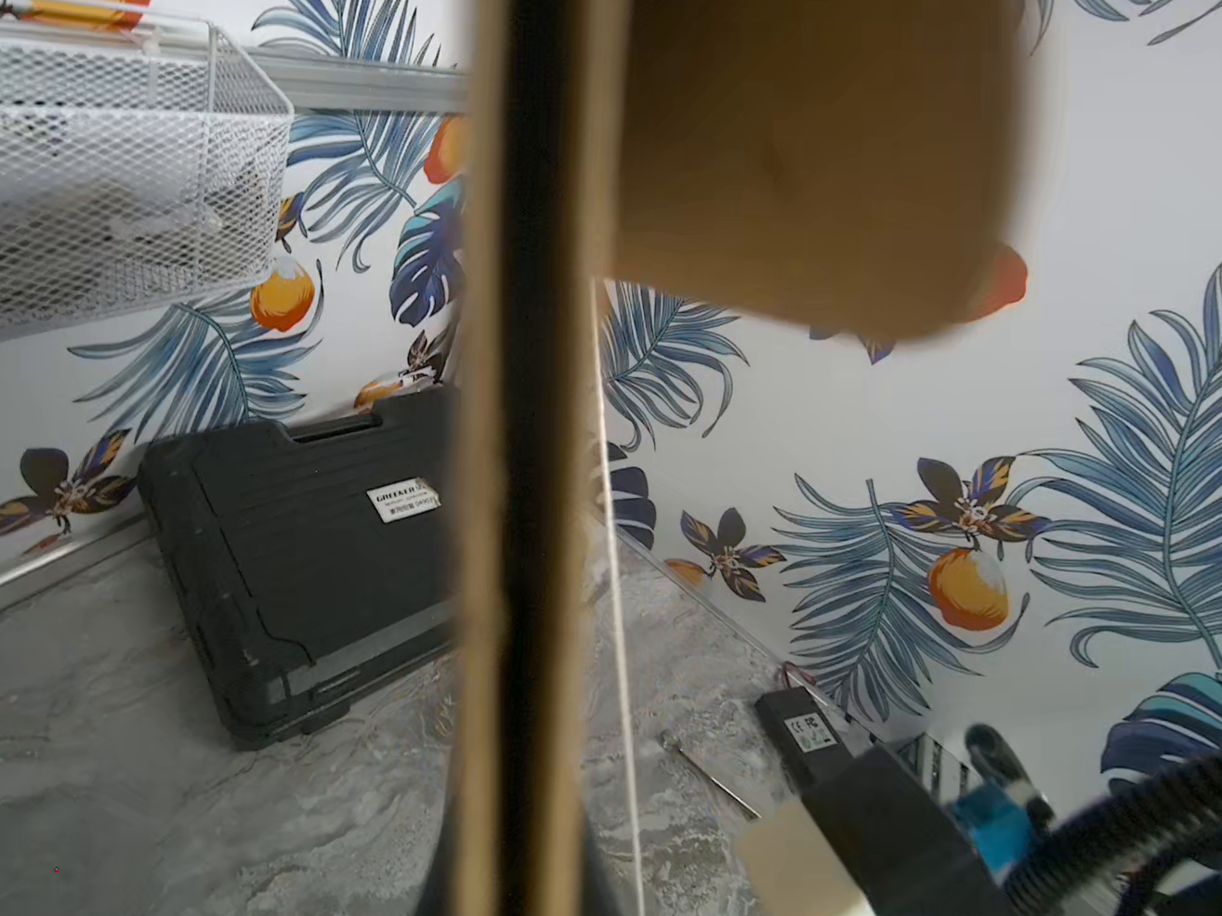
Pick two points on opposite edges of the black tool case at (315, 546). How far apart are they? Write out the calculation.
Actual size ≈ 26.5 cm
Opposite edges: (291, 428), (348, 708)
Size in pixels = sqrt((348 - 291)^2 + (708 - 428)^2) = 286 px
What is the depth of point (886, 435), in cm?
66.0
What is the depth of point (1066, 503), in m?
0.583
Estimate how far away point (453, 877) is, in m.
0.064
